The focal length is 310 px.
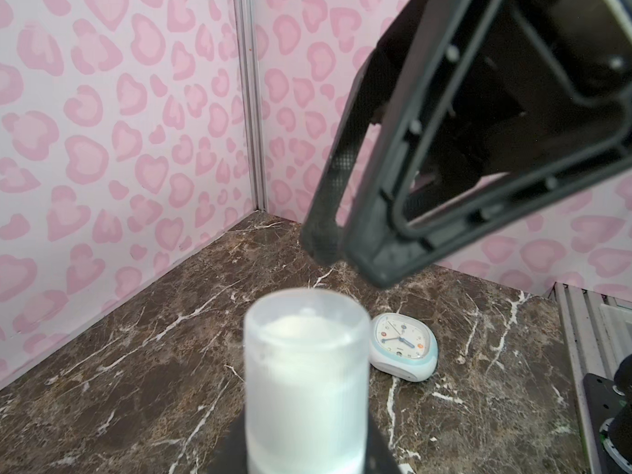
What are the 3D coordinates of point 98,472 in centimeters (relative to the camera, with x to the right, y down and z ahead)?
(-25.0, 25.2, 34.3)

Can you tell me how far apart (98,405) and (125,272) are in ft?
0.818

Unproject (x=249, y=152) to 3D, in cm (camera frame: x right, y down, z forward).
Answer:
(-18.3, -21.6, 82.2)

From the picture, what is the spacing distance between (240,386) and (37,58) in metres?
0.511

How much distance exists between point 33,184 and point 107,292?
0.716 feet

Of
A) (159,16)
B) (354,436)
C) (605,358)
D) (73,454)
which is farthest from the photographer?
(159,16)

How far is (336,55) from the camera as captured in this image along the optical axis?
0.647 m

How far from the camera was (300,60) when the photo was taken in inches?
26.93

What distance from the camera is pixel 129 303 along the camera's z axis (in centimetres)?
55.9

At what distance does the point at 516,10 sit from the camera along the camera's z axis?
0.238 feet

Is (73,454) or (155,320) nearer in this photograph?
(73,454)

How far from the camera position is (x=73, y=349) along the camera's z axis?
0.474 metres

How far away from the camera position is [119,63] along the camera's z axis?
0.493 m

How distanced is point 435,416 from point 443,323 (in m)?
0.163

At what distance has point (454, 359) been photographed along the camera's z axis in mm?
481

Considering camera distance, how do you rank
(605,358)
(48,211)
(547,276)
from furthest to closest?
(547,276) → (605,358) → (48,211)

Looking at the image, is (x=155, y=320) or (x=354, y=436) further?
(x=155, y=320)

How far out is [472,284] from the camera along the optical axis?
0.621 meters

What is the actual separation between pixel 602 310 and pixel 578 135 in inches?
26.92

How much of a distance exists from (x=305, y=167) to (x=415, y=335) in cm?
49.1

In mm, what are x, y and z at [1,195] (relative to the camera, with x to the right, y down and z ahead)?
(-431, -54, 399)

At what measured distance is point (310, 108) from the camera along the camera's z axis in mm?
725
